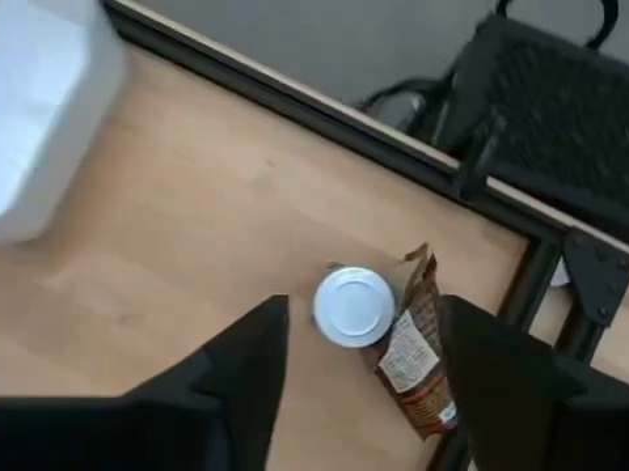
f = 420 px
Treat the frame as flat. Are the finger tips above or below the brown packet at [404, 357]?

In the frame, the finger tips are above the brown packet at [404, 357].

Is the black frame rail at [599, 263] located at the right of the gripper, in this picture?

Yes.

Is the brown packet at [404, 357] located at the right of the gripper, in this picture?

Yes.

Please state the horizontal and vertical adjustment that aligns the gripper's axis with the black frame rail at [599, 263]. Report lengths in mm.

It's 204 millimetres to the right and 78 millimetres down in the gripper's frame.

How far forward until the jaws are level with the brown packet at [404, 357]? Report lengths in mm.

Something like 149 millimetres.

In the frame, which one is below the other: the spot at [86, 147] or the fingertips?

The fingertips appear below the spot at [86, 147] in the frame.

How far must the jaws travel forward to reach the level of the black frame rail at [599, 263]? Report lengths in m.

The black frame rail at [599, 263]: 0.203 metres.

